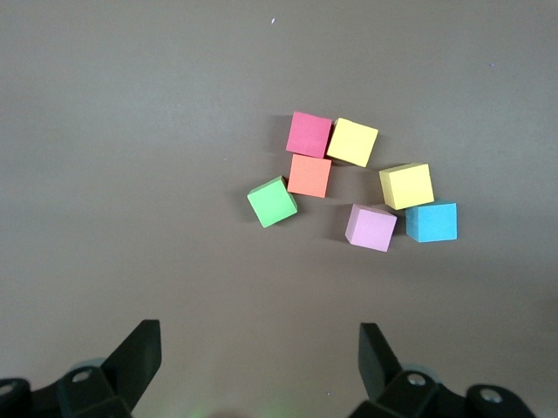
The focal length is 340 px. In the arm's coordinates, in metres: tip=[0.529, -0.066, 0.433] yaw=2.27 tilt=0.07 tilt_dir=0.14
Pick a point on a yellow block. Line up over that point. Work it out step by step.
Yellow block: pixel (405, 183)
Going straight down, the gripper lands at: (284, 216)
Gap right in the image ≈ 0.189 m
Gap up in the image ≈ 0.049 m
Image right, in the arm's axes = (cos(yaw), sin(yaw)) = (cos(2.27), sin(2.27)) = (-0.644, 0.765)
Image up, in the arm's axes = (-sin(yaw), cos(yaw)) = (-0.765, -0.644)
Move = gap right * image right + gap up * image up = 0.189 * (-0.644, 0.765) + 0.049 * (-0.765, -0.644) = (-0.159, 0.113) m
Target = tip + move = (0.529, -0.066) + (-0.159, 0.113) = (0.370, 0.047) m
Length of the move = sqrt((-0.159)^2 + 0.113^2) = 0.195 m
Lined up before the move (within 0.02 m)? 0.195 >= 0.02, so no
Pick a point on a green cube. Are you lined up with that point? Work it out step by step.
Green cube: pixel (272, 202)
Going straight down, the gripper lands at: (284, 216)
Gap right in the image ≈ -0.018 m
Gap up in the image ≈ 0.022 m
Image right, in the arm's axes = (cos(yaw), sin(yaw)) = (cos(2.27), sin(2.27)) = (-0.644, 0.765)
Image up, in the arm's axes = (-sin(yaw), cos(yaw)) = (-0.765, -0.644)
Move = gap right * image right + gap up * image up = -0.018 * (-0.644, 0.765) + 0.022 * (-0.765, -0.644) = (-0.005, -0.028) m
Target = tip + move = (0.529, -0.066) + (-0.005, -0.028) = (0.524, -0.094) m
Length of the move = sqrt((-0.005)^2 + (-0.028)^2) = 0.028 m
Lined up (within 0.02 m)? 0.028 >= 0.02, so no
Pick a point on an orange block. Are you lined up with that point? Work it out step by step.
Orange block: pixel (309, 176)
Going straight down, the gripper lands at: (284, 216)
Gap right in the image ≈ 0.040 m
Gap up in the image ≈ 0.063 m
Image right, in the arm's axes = (cos(yaw), sin(yaw)) = (cos(2.27), sin(2.27)) = (-0.644, 0.765)
Image up, in the arm's axes = (-sin(yaw), cos(yaw)) = (-0.765, -0.644)
Move = gap right * image right + gap up * image up = 0.040 * (-0.644, 0.765) + 0.063 * (-0.765, -0.644) = (-0.074, -0.010) m
Target = tip + move = (0.529, -0.066) + (-0.074, -0.010) = (0.455, -0.076) m
Length of the move = sqrt((-0.074)^2 + (-0.010)^2) = 0.075 m
Lined up (within 0.02 m)? 0.075 >= 0.02, so no
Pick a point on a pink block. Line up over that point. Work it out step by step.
Pink block: pixel (370, 225)
Going straight down, the gripper lands at: (284, 216)
Gap right in the image ≈ 0.138 m
Gap up in the image ≈ -0.018 m
Image right, in the arm's axes = (cos(yaw), sin(yaw)) = (cos(2.27), sin(2.27)) = (-0.644, 0.765)
Image up, in the arm's axes = (-sin(yaw), cos(yaw)) = (-0.765, -0.644)
Move = gap right * image right + gap up * image up = 0.138 * (-0.644, 0.765) + (-0.018) * (-0.765, -0.644) = (-0.075, 0.117) m
Target = tip + move = (0.529, -0.066) + (-0.075, 0.117) = (0.454, 0.051) m
Length of the move = sqrt((-0.075)^2 + 0.117^2) = 0.139 m
Lined up before the move (within 0.02 m)? 0.139 >= 0.02, so no
